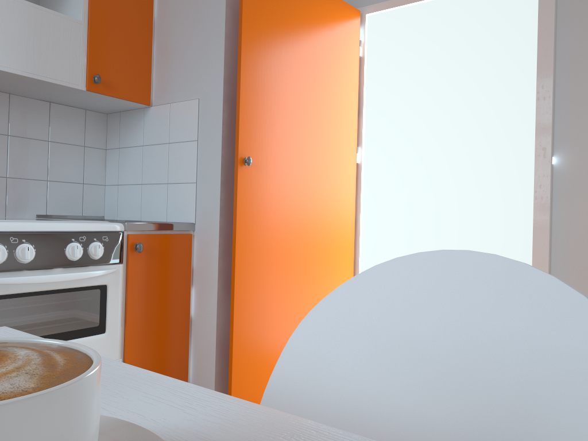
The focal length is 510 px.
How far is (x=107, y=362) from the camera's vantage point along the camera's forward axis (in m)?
0.42

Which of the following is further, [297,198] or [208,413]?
[297,198]

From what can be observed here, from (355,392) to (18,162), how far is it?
7.28 feet

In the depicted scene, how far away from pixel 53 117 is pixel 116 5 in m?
0.60

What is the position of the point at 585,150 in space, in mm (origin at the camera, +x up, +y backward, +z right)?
(274, -2156, 1301)

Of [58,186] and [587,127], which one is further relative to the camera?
[58,186]

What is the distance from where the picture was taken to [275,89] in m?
2.25

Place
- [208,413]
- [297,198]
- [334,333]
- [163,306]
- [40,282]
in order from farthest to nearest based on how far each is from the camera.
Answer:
[297,198], [163,306], [40,282], [334,333], [208,413]

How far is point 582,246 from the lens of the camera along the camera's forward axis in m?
2.16

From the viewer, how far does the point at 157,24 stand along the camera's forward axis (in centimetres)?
243

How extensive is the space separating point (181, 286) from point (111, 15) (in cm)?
123

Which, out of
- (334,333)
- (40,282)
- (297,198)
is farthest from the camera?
(297,198)

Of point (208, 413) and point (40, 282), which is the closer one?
point (208, 413)

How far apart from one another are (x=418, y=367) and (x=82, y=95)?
216cm

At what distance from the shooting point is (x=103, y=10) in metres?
2.21

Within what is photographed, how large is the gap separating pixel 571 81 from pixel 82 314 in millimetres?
2205

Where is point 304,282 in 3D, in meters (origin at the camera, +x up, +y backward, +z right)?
(-0.32, -2.42, 0.12)

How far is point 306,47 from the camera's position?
7.90 feet

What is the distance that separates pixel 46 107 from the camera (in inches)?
93.8

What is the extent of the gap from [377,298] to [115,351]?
1.64 m

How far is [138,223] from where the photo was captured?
200 centimetres

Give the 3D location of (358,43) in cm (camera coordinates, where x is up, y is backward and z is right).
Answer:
(92, -274, 43)

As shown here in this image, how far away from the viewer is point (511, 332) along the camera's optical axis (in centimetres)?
38
